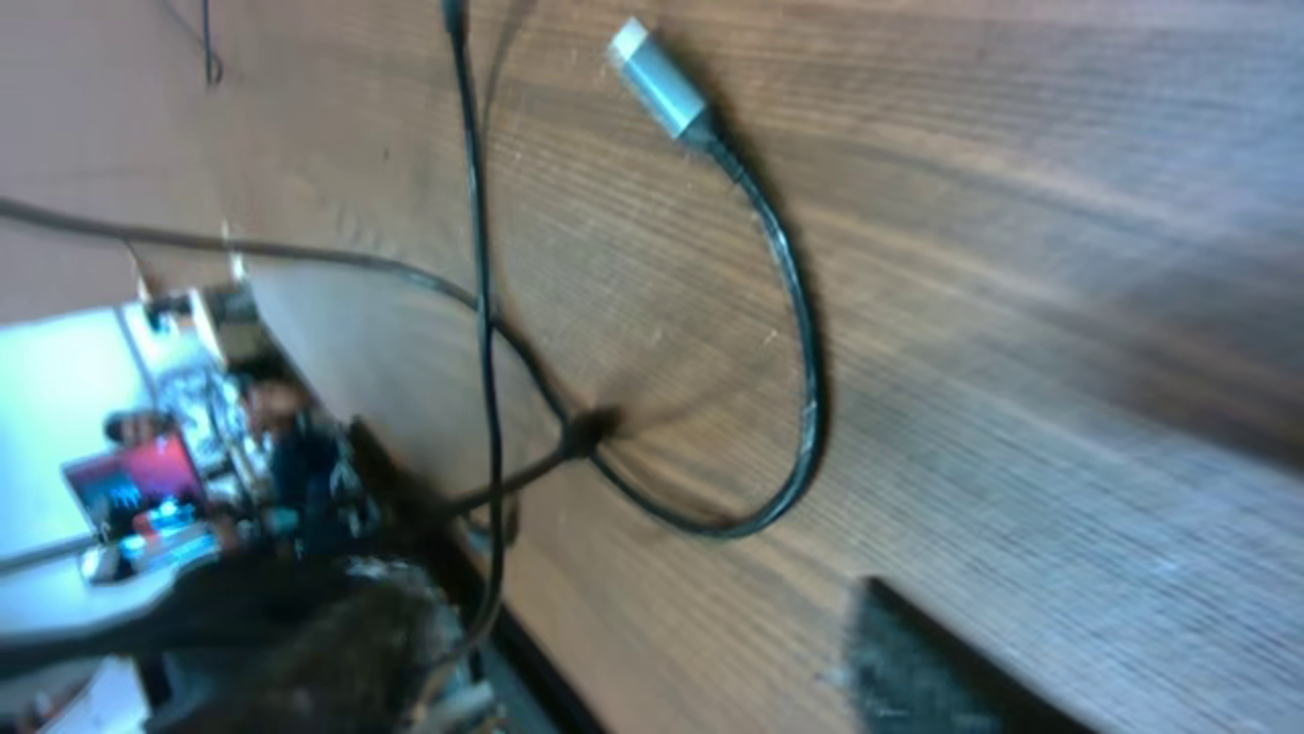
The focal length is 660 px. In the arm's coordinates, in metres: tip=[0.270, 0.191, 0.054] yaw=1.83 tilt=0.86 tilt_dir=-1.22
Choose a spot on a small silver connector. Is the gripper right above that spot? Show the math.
Small silver connector: at (659, 82)
Spot straight below the gripper: (894, 436)
Offset right in the image ≈ -0.062 m
Offset up in the image ≈ 0.062 m
Image right, in the arm's axes = (cos(yaw), sin(yaw)) = (cos(1.83), sin(1.83)) = (-0.256, 0.967)
Image up, in the arm's axes = (-sin(yaw), cos(yaw)) = (-0.967, -0.256)
Move = offset right × image right + offset up × image up = -0.062 × (-0.256, 0.967) + 0.062 × (-0.967, -0.256) = (-0.044, -0.076) m
Goal = tip + move = (0.270, 0.191) + (-0.044, -0.076) = (0.226, 0.115) m
Length of the move = √((-0.044)² + (-0.076)²) = 0.088 m
Lined up (within 0.02 m)? 0.088 ≥ 0.02, so no
